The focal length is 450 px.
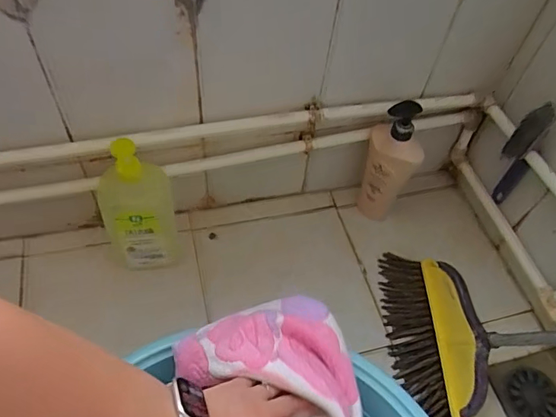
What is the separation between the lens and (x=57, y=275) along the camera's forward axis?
79.2 cm

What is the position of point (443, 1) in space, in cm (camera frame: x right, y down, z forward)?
(24.9, -31.3, 67.6)

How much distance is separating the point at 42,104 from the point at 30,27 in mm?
114

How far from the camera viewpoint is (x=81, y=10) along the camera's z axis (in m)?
0.533

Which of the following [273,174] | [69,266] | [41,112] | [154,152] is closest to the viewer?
[41,112]

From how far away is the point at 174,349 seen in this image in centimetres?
55.2

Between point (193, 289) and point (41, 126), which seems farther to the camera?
point (193, 289)

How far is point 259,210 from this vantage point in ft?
3.039

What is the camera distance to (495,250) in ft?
2.986

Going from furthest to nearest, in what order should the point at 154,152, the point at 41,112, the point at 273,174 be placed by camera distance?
the point at 273,174
the point at 154,152
the point at 41,112

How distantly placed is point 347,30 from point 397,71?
0.142 metres

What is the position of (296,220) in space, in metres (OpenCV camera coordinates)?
(0.037, 0.024, 0.907)

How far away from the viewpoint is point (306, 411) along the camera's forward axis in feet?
1.683

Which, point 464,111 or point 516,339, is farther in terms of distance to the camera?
point 464,111

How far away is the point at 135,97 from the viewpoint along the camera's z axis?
64.7 cm

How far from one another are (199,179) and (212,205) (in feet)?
0.231

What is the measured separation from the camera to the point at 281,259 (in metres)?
0.864

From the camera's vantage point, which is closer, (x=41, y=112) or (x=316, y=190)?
(x=41, y=112)

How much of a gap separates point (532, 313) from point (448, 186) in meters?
0.309

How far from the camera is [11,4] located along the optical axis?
1.640ft

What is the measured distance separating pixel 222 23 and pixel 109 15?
160mm

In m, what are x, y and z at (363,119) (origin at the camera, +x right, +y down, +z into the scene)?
(0.152, -0.158, 0.790)

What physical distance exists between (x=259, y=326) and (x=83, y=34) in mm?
422
